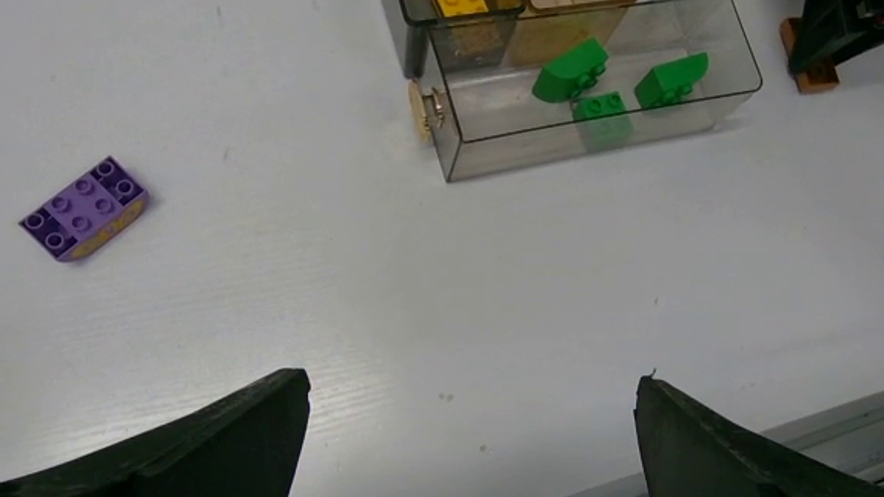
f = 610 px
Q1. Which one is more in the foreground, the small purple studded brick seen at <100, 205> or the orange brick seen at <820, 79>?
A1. The small purple studded brick.

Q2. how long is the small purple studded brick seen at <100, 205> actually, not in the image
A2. Roughly 60mm.

